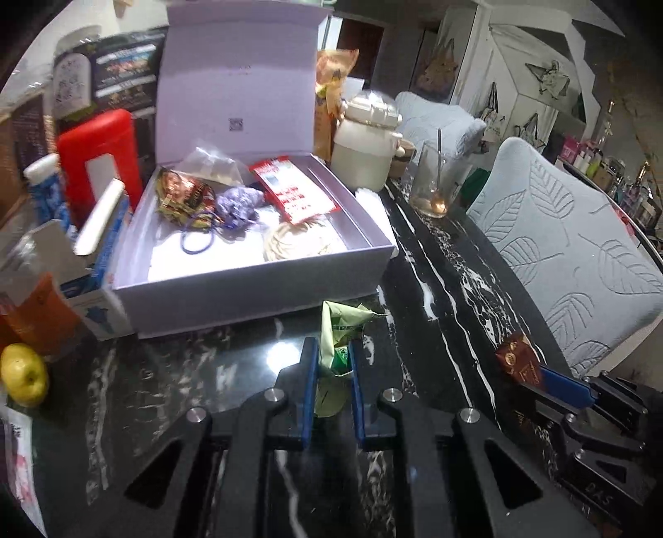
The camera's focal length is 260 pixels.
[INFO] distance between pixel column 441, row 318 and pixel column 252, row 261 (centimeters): 20
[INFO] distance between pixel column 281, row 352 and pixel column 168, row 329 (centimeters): 9
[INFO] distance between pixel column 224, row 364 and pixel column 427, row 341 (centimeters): 17
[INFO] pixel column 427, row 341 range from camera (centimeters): 22
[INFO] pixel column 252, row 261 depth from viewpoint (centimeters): 24
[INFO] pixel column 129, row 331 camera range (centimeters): 16
